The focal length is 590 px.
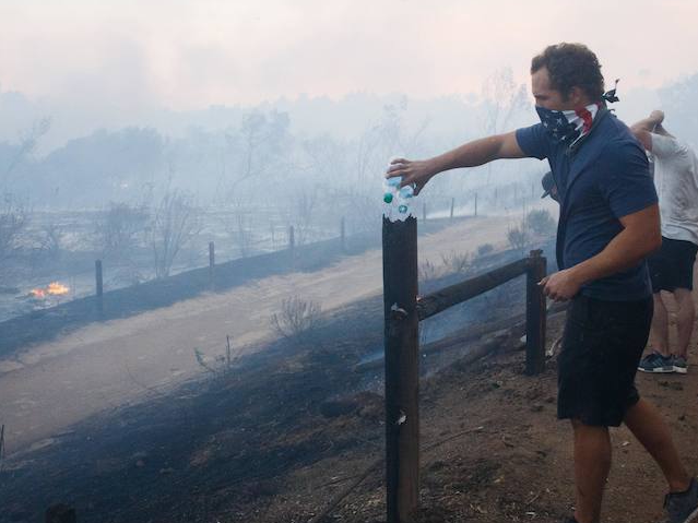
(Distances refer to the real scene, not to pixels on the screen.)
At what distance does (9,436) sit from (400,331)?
10.0 metres

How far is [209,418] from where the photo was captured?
8577mm

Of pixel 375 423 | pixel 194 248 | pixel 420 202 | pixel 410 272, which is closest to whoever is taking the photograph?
pixel 410 272

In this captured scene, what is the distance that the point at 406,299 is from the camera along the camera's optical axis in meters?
2.60

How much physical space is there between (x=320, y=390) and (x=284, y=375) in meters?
1.24

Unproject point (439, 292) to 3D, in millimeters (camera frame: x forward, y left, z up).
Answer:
(3126, -485, -163)

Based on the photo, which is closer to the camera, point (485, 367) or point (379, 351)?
point (485, 367)

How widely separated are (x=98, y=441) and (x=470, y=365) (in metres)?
5.79

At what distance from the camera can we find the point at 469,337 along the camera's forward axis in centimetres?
808

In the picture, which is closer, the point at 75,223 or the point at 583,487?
the point at 583,487

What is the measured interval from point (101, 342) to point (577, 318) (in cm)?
1502

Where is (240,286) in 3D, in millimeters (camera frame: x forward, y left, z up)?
(20816, 3664, -870)

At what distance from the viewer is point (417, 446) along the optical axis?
9.21 feet

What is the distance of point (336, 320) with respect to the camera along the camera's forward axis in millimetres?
14416

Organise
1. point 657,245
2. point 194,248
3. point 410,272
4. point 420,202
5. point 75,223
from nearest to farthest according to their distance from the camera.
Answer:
point 657,245 < point 410,272 < point 194,248 < point 75,223 < point 420,202

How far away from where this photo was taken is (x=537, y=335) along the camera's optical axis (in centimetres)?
508

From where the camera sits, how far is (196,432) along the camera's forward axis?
7.98 m

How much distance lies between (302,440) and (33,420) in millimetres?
6963

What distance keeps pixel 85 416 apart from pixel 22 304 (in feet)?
38.9

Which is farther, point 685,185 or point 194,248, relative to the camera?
point 194,248

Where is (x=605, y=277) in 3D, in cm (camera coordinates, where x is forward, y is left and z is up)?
(217, -97, -6)

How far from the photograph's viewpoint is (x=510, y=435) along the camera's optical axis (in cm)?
394

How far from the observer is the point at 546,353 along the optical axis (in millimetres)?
5650
